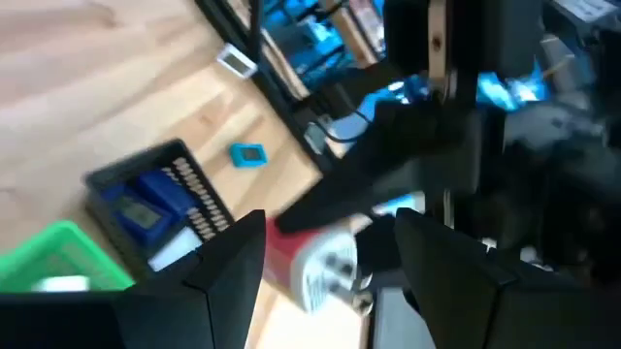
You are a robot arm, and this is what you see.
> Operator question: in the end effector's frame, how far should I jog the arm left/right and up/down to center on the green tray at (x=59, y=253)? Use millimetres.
Left: 203 mm / down: 88 mm.
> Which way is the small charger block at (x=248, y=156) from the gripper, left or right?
Left.
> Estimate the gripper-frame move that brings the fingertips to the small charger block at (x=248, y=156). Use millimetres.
Left: 105 mm / down: 94 mm / forward: 373 mm.
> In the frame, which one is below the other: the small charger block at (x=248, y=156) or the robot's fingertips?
The robot's fingertips.
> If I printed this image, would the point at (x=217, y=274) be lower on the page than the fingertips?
Yes.
